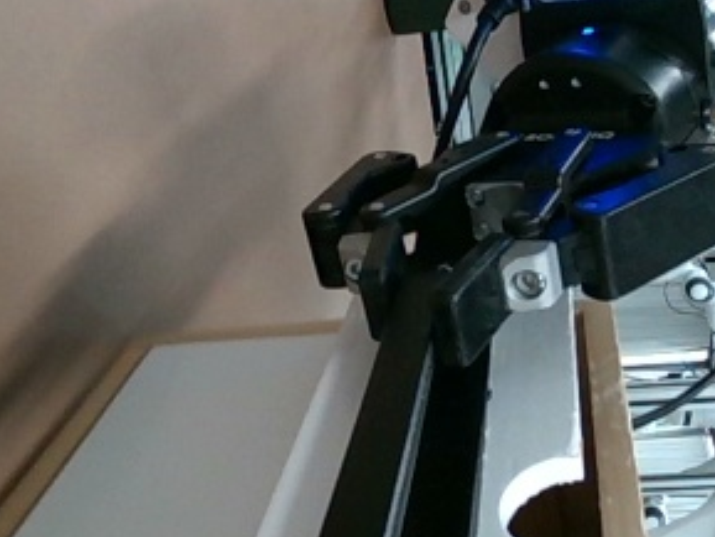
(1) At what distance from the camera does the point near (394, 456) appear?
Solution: 19.1 centimeters.
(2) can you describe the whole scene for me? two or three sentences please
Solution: a black robotic gripper with a small blue light reaches in from the upper right, with its fingers around a long dark bar-like piece. below it there are white panels with wooden edges, one with a rounded cutout. a blurry shadow falls on the plain beige surface at the left, and some metal rods and cables show at the right.
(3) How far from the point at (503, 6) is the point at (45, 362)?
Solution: 20.8 centimeters.
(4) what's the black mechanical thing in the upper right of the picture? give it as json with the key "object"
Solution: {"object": "robotic gripper"}
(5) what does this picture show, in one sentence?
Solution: a black robot gripper is positioned at the end of a long dark bar above some white panels with wooden edges.
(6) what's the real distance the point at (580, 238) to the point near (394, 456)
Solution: 10.0 centimeters.
